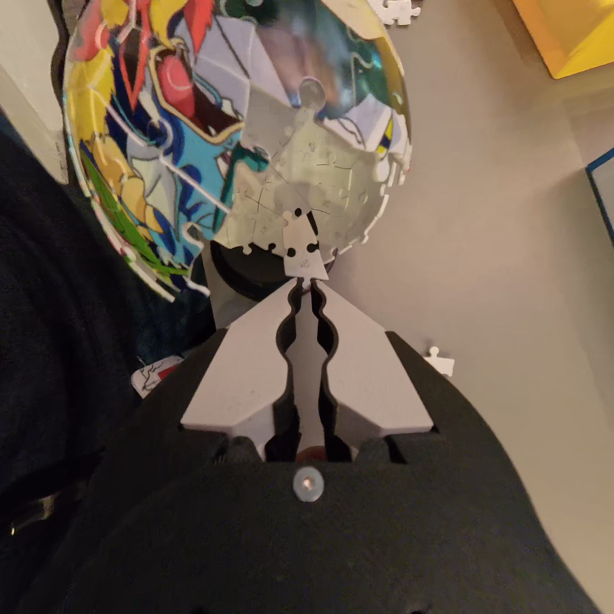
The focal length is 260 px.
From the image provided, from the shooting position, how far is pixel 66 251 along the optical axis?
16.6 cm

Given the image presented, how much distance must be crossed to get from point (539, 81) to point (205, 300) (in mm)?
319

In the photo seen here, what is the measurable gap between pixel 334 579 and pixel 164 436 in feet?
0.15

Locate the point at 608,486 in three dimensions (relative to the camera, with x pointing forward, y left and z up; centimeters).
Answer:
(15.8, -18.5, -11.0)

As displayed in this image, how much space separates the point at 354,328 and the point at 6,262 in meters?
0.18

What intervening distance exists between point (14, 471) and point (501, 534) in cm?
16.7

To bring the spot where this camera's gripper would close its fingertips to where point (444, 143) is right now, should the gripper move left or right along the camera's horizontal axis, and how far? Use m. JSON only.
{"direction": "right", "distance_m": 0.103}

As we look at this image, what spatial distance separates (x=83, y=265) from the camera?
6.77 inches

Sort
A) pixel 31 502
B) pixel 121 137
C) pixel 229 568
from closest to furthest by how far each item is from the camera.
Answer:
pixel 229 568
pixel 121 137
pixel 31 502

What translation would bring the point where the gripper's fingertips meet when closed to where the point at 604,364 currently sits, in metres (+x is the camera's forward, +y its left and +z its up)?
(0.016, -0.194, -0.052)

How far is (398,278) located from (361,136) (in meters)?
0.13

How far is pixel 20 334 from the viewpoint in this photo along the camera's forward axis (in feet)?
0.40

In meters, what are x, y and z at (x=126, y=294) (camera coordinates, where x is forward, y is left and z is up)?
(0.192, 0.135, 0.009)

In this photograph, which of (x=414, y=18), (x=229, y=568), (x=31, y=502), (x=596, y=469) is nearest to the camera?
(x=229, y=568)

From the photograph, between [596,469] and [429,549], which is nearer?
[429,549]

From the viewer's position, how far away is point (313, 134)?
0.205ft

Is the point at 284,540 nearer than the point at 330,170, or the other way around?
the point at 284,540

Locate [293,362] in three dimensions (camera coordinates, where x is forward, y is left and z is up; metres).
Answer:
(0.174, 0.009, -0.038)

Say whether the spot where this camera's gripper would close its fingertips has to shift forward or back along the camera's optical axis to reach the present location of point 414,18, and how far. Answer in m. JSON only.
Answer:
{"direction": "forward", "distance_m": 0.056}

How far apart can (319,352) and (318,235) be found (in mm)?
80

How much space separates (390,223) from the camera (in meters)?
0.19

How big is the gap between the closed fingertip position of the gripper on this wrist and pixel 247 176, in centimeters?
10.2

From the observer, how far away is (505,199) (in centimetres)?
18.6

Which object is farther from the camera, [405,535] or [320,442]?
[320,442]

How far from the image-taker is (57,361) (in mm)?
135

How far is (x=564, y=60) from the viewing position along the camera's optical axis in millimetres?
184

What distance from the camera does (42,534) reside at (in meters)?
0.11
